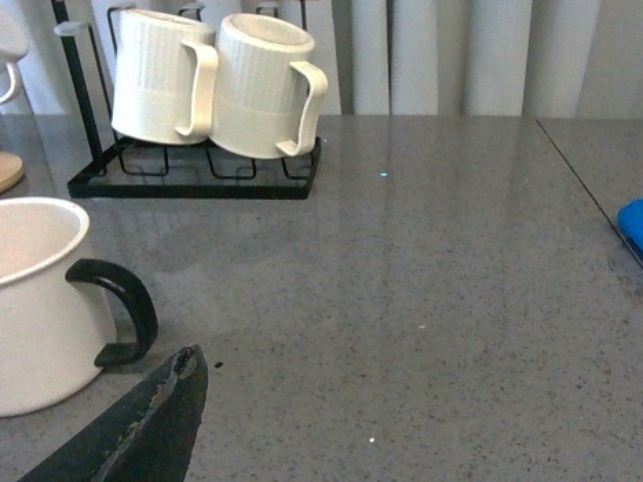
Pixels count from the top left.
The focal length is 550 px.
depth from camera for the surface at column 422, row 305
It's about 37.1 centimetres away.

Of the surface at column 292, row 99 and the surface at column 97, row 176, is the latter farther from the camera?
Yes

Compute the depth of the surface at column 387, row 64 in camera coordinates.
Around 71.8 centimetres.

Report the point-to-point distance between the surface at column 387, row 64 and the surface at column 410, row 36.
I'd say 5.0 centimetres.

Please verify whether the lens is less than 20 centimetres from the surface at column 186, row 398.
Yes

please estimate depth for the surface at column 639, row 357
Roughly 31.8 centimetres from the viewpoint.

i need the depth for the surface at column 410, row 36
Somewhere near 68.3 centimetres.

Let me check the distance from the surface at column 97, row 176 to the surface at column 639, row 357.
approx 49.7 centimetres

